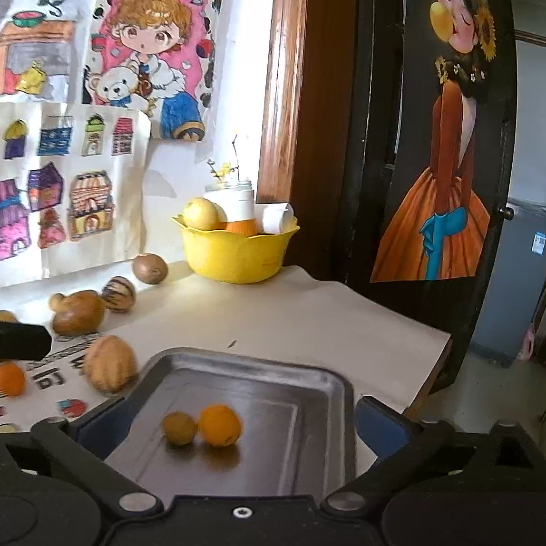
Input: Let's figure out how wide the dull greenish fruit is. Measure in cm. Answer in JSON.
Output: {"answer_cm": 2.9}
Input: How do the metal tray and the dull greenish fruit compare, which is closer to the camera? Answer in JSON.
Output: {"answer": "dull greenish fruit"}
